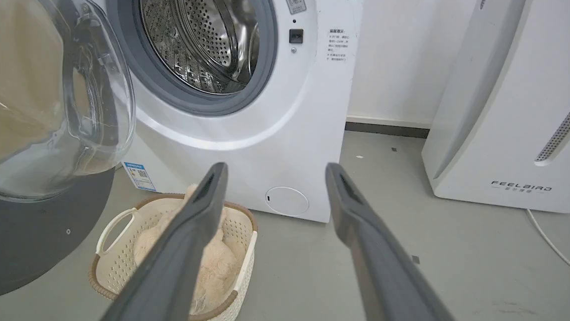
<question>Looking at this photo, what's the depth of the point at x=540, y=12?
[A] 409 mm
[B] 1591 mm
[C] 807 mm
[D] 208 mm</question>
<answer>[A]</answer>
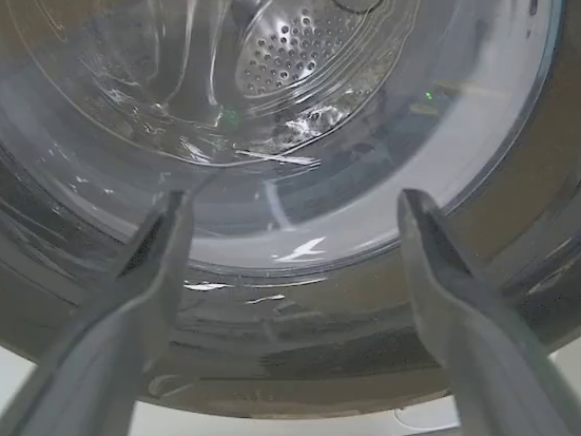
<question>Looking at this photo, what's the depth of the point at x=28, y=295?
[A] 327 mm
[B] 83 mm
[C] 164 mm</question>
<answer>[A]</answer>
